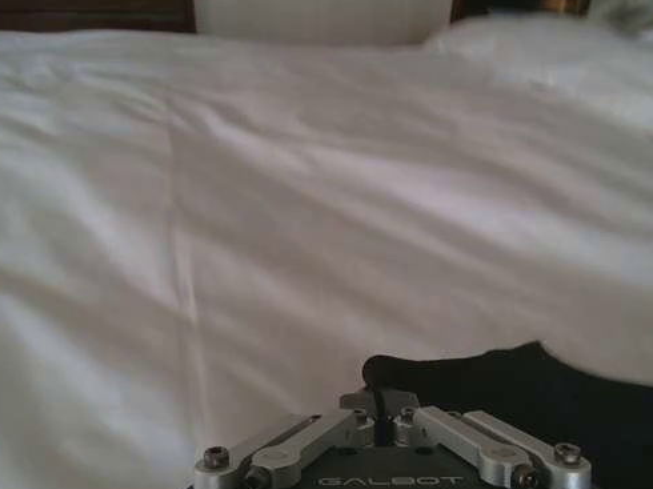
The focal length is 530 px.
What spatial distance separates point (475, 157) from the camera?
606 mm

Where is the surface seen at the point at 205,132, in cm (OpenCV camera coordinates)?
(-14.3, -13.2, 64.1)

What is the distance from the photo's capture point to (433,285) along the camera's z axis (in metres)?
0.394

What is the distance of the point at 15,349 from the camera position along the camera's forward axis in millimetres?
312

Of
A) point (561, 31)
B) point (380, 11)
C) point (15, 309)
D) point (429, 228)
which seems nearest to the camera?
point (15, 309)

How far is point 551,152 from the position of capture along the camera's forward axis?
0.612 m

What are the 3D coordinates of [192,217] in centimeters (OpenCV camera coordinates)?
(-11.3, -2.2, 45.5)

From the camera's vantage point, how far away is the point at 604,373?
31.9 cm

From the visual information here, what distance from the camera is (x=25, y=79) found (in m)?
0.814

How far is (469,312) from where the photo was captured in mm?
366

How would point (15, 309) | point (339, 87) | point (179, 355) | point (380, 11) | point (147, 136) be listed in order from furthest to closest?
point (380, 11), point (339, 87), point (147, 136), point (15, 309), point (179, 355)

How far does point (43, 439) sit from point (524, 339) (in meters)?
0.285

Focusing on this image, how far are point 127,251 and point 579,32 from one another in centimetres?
103.3

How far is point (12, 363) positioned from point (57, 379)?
0.107ft

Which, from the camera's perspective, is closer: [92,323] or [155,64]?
[92,323]

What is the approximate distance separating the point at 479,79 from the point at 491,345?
81.4cm

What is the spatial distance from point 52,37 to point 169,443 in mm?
1000

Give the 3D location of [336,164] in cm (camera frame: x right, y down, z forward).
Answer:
(1.1, -8.5, 57.3)

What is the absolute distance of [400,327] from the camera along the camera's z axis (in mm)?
350

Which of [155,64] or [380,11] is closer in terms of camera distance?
[155,64]

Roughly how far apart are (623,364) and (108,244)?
383 millimetres

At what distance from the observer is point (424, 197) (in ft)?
1.698

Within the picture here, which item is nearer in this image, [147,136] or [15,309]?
[15,309]
